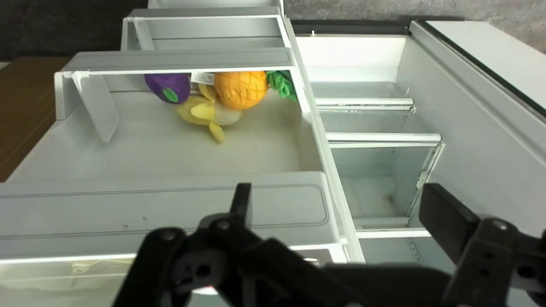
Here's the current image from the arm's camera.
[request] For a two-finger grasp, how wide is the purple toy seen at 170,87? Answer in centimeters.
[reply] 7.1 centimeters
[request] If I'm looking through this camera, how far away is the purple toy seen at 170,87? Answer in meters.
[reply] 0.548 meters
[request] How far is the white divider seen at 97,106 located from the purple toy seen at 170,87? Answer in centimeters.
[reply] 13.3 centimeters
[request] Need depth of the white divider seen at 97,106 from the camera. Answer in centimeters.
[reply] 55.1 centimeters
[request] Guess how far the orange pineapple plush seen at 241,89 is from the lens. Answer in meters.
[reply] 0.528 meters
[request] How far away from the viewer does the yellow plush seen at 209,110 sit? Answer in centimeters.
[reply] 58.7 centimeters
